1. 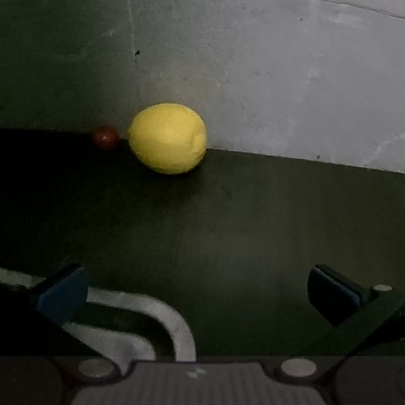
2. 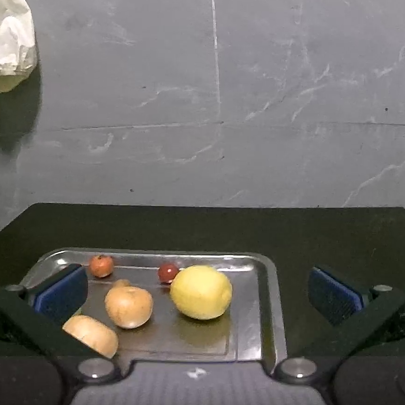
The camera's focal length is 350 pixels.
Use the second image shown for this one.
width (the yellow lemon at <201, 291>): 5.8cm
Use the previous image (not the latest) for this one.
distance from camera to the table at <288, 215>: 23.6cm
